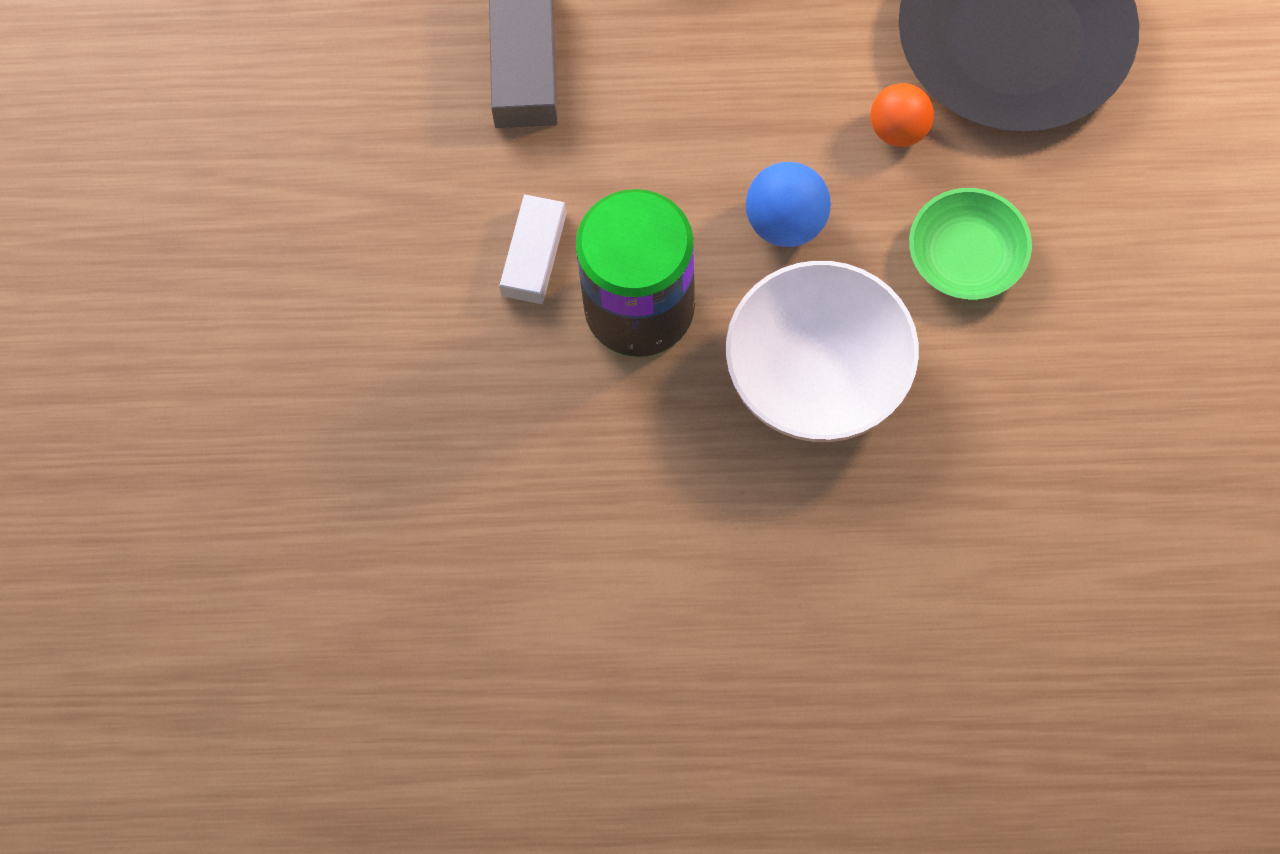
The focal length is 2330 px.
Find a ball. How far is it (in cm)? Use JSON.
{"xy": [902, 115], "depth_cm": 156.3}
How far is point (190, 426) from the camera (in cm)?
154.5
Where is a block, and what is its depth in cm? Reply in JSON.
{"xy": [533, 249], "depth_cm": 156.1}
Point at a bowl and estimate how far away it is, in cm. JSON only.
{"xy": [822, 351], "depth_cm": 154.6}
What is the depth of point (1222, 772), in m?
1.447
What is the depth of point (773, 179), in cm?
153.4
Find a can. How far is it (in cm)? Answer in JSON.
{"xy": [636, 272], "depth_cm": 145.4}
